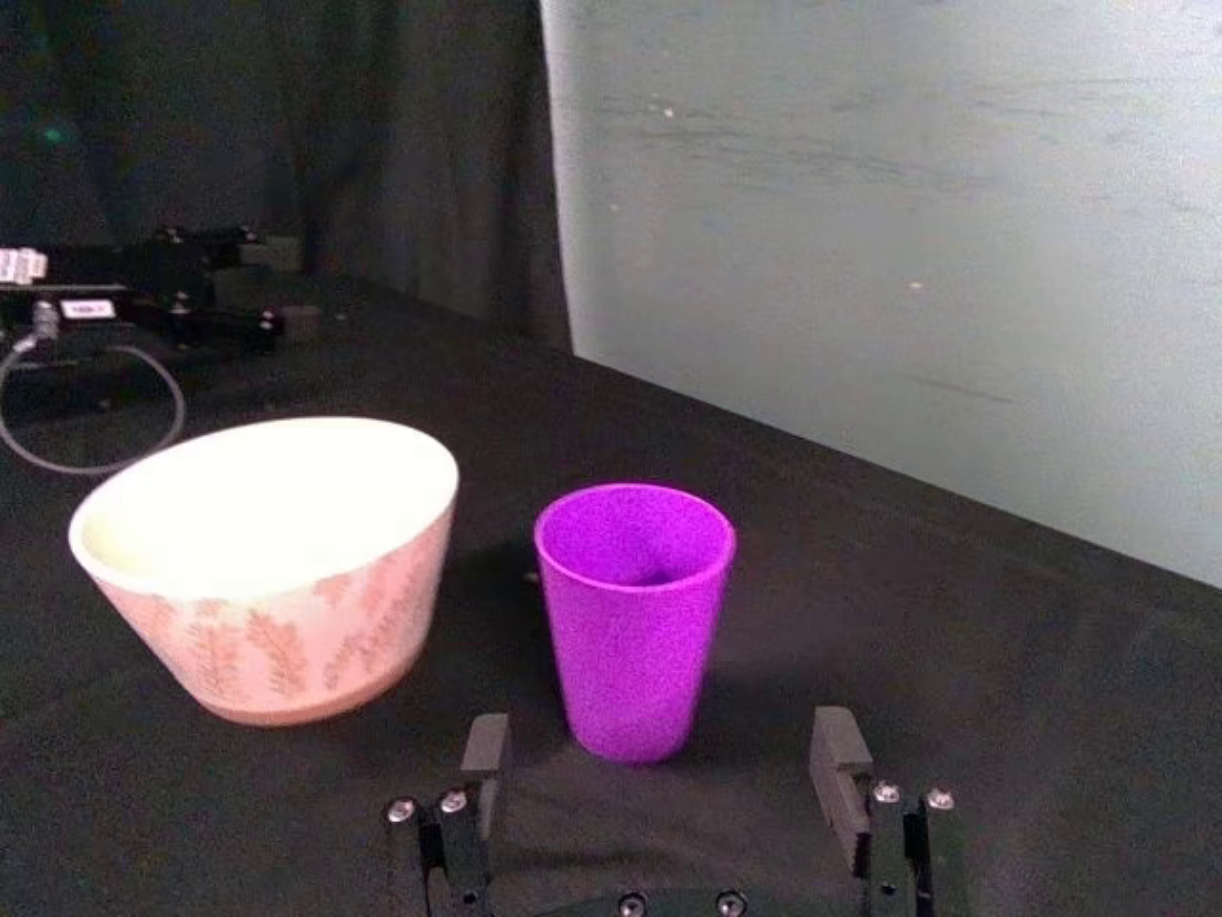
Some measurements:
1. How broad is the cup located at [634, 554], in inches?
2.1in
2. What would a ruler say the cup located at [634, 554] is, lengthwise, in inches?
3.9in
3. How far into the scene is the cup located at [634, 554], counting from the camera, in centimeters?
28.1cm
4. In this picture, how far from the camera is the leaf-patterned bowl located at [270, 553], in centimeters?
33.4cm
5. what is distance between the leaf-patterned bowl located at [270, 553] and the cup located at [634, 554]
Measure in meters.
0.170m
